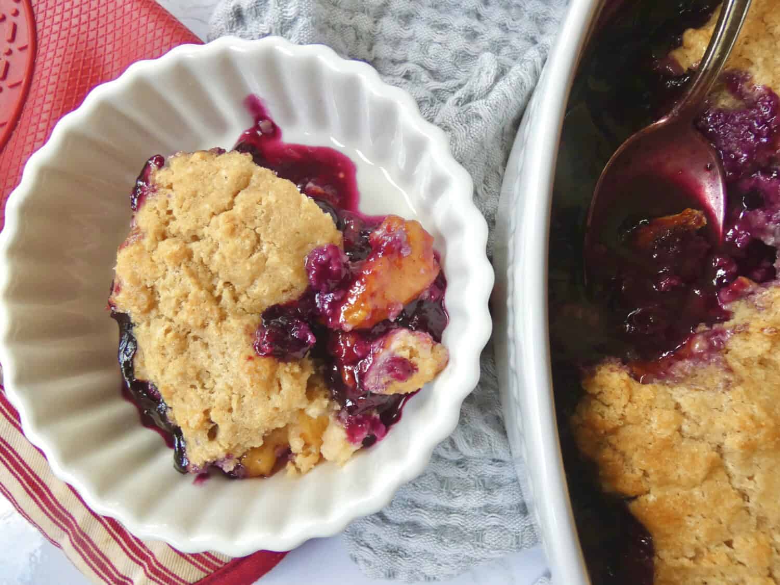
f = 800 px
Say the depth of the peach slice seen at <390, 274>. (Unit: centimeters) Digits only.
22.1
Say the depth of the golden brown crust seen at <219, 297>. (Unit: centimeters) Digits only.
22.4
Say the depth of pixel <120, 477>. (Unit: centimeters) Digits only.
22.8
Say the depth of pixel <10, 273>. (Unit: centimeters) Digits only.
22.6
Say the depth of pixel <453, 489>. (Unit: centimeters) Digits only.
25.7
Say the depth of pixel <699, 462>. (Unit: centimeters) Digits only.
20.2
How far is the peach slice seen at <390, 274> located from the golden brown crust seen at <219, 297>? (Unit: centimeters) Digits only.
4.8
